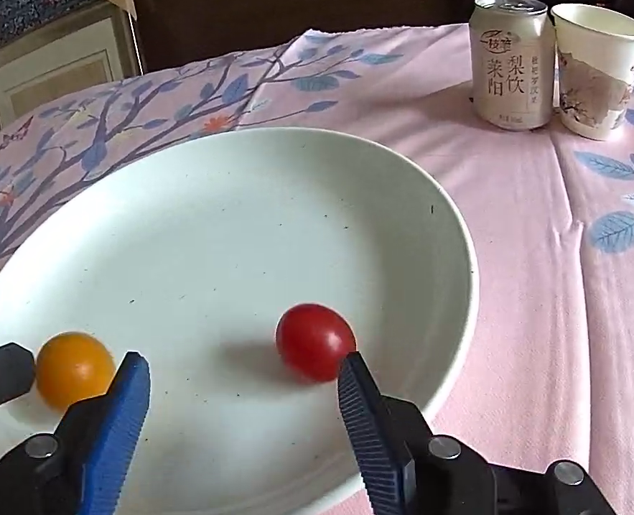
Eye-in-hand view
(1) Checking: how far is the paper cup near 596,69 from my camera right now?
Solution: Roughly 230 mm.
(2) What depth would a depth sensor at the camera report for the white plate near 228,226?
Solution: Roughly 257 mm.
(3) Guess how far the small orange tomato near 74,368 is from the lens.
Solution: Roughly 153 mm.
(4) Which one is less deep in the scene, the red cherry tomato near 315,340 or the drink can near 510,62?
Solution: The red cherry tomato.
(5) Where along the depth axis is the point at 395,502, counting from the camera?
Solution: Roughly 73 mm.
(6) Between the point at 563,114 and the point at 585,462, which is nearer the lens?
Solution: The point at 585,462.
